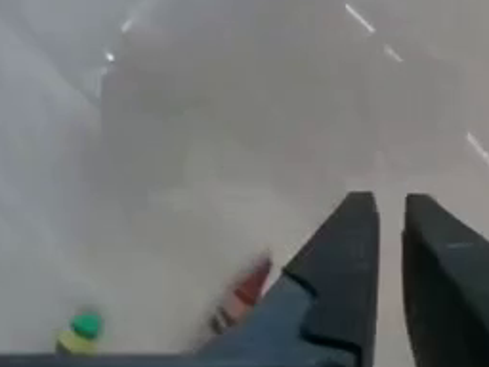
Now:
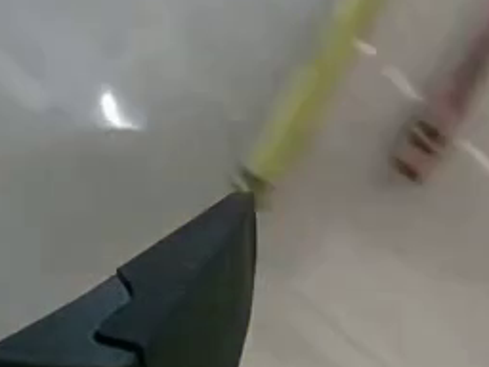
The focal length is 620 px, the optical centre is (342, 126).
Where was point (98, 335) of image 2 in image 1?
on the gripper
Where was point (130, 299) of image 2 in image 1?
on the gripper
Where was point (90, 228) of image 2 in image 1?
out of view
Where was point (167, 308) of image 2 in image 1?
on the gripper
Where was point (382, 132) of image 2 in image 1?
out of view
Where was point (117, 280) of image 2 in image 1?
on the gripper
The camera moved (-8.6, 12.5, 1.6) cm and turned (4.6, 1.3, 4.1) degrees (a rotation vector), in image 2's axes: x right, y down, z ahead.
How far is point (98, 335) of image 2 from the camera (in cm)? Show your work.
In image 1: it moves with the camera, so can't triangulate
Estimated depth: about 6.0 cm
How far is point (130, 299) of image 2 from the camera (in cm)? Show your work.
In image 1: it moves with the camera, so can't triangulate
Estimated depth: about 6.7 cm
